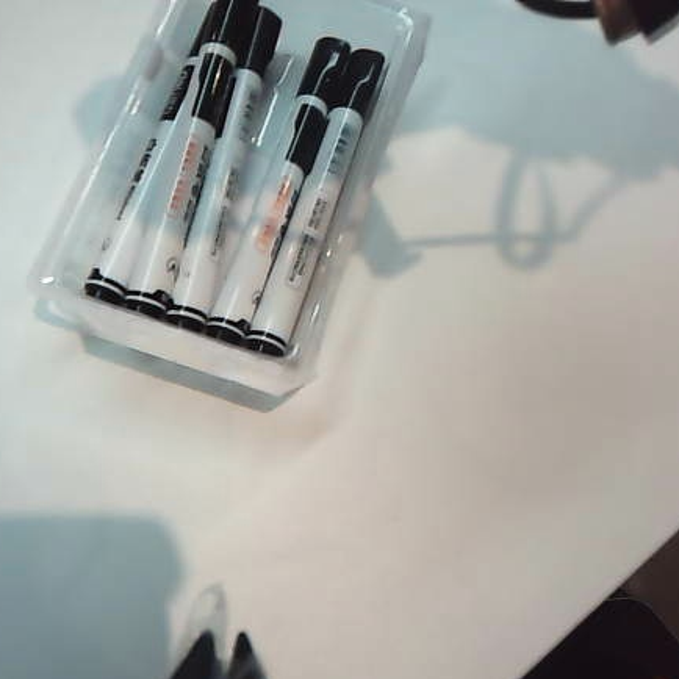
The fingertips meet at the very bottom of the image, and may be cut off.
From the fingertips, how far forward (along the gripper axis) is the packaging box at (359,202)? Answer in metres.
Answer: 0.230
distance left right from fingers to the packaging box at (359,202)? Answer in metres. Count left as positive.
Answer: -0.036
